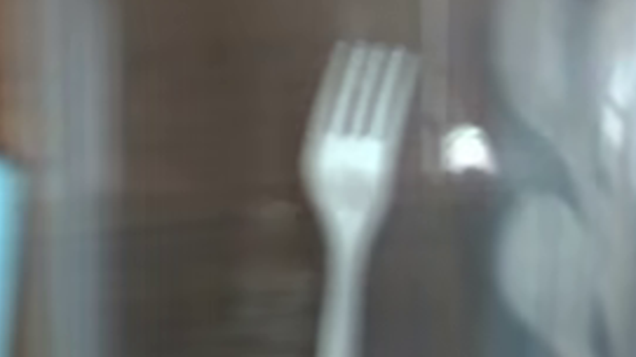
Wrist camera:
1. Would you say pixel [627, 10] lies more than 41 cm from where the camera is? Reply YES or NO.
NO
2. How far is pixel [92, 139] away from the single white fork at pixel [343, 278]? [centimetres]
About 9.7 cm
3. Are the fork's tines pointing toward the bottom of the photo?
No, the tines point toward the top.
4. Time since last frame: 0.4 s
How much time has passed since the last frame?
0.4 s
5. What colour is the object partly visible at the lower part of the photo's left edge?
Light blue
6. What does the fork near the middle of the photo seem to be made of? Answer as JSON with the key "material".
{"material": "plastic"}
